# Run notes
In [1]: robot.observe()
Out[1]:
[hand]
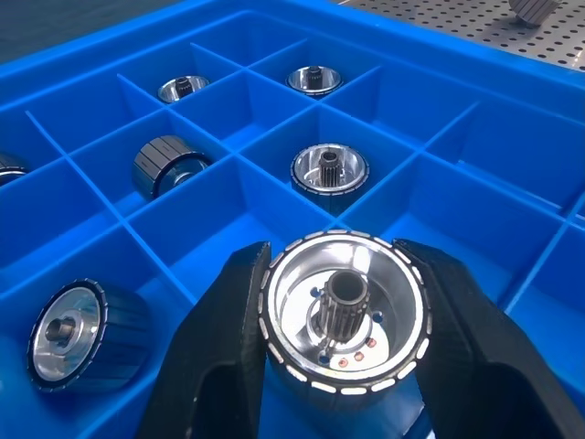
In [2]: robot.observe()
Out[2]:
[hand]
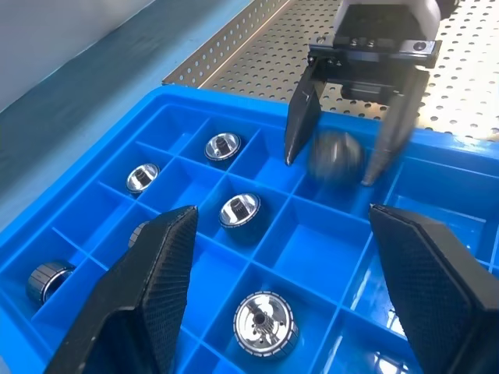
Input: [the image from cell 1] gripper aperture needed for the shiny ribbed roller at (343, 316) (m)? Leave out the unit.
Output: 0.04
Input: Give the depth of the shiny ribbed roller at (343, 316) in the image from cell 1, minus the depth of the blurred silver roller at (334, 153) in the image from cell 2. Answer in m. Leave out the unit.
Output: -0.12
